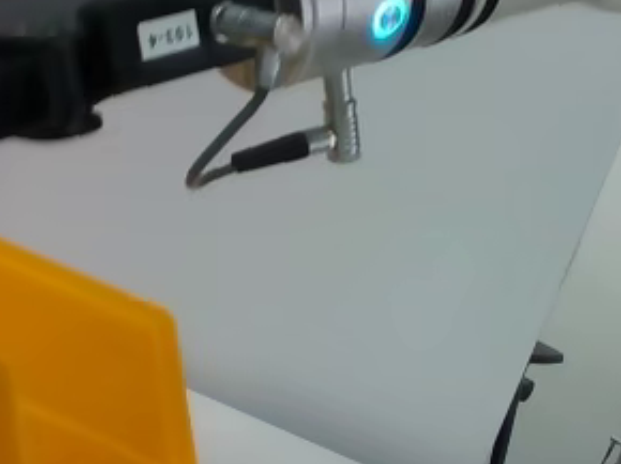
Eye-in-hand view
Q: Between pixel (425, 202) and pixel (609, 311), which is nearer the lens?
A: Pixel (425, 202) is closer.
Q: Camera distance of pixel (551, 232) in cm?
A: It's about 85.4 centimeters away.
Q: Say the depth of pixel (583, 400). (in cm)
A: The camera is 269.6 centimeters from pixel (583, 400).
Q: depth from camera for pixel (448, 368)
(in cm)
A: Pixel (448, 368) sits about 87.3 centimeters away.
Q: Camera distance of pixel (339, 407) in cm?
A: That's 88.4 centimeters.
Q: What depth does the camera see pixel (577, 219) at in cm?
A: Close to 85.1 centimeters.
